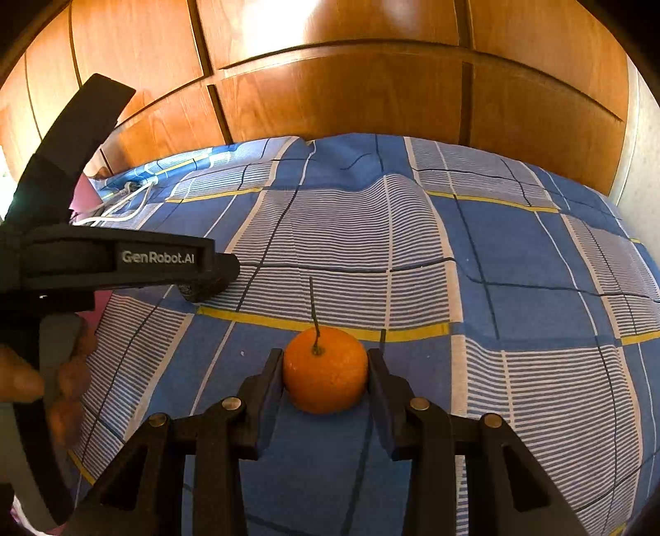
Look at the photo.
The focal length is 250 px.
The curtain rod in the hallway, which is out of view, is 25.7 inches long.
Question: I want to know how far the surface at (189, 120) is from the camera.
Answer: Roughly 0.336 m from the viewpoint.

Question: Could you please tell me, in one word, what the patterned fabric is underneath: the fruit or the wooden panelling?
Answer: Fruit

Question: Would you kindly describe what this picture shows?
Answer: A black gripper holds a small orange citrus fruit with a stem over a blue plaid bedspread, with a curved wooden headboard behind and a hand at the left.

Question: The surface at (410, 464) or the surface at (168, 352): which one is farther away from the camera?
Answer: the surface at (168, 352)

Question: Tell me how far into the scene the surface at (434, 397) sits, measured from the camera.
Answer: 0.102 m.

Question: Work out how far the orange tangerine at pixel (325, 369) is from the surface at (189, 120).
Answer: Estimated: 0.479 m.

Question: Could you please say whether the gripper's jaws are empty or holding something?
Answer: Holding something

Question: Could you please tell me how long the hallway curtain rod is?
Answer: 25.7 inches

